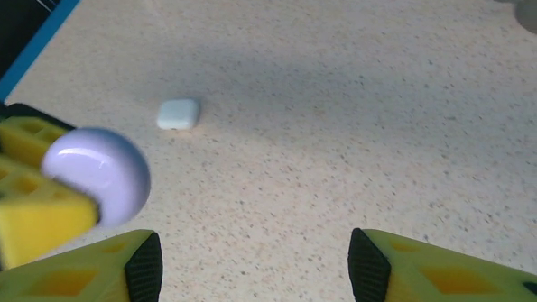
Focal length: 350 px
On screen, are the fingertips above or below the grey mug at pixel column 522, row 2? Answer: below
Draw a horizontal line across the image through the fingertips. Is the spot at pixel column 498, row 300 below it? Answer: yes
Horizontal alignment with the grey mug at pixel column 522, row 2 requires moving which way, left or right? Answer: right
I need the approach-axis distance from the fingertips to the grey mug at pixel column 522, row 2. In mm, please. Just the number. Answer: 327
